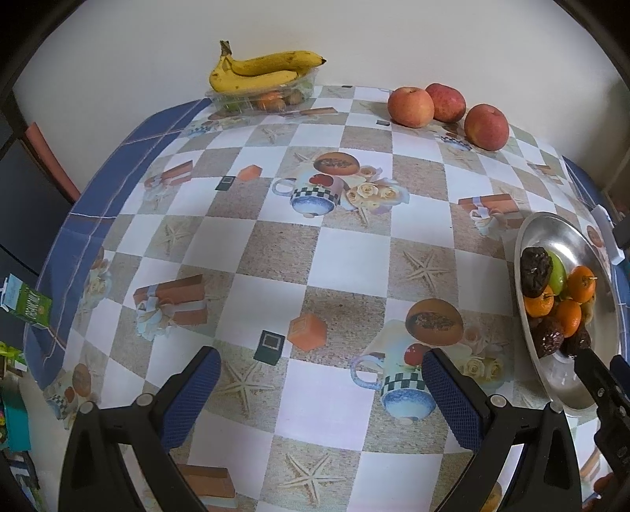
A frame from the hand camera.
distance camera the checkered patterned tablecloth at x=315, y=256 214 millimeters
Give me the depth of the surface at x=457, y=336. 174 millimeters
What's the spatial distance between the checkered patterned tablecloth at x=315, y=256 and the surface at x=327, y=297? 40 millimeters
Given the surface at x=365, y=169 and the surface at x=327, y=297, return the one closer to the camera. the surface at x=327, y=297
What's the 3D distance the surface at x=457, y=336 to the surface at x=271, y=186? 241 millimeters
In terms of distance to the camera, which is greater: the surface at x=427, y=228 or the surface at x=200, y=334? the surface at x=427, y=228
